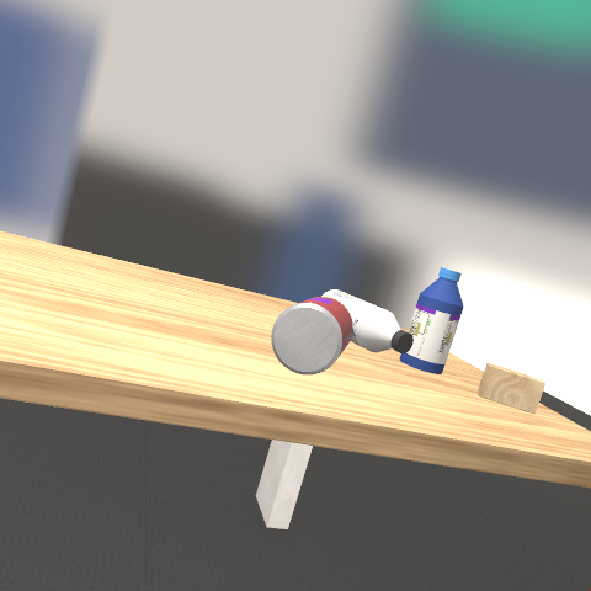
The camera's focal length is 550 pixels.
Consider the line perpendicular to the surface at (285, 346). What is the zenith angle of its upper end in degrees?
90°
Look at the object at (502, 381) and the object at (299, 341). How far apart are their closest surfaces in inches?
7.5in
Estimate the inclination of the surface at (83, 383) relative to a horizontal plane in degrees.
90°
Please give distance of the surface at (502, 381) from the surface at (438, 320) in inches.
4.6in
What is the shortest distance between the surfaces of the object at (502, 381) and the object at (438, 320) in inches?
2.6in
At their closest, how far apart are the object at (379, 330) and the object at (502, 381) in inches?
3.9in
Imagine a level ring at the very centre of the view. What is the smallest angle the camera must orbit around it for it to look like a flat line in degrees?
7°
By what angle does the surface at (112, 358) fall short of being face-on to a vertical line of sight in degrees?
0°
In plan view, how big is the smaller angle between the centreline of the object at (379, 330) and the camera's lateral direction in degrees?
56°
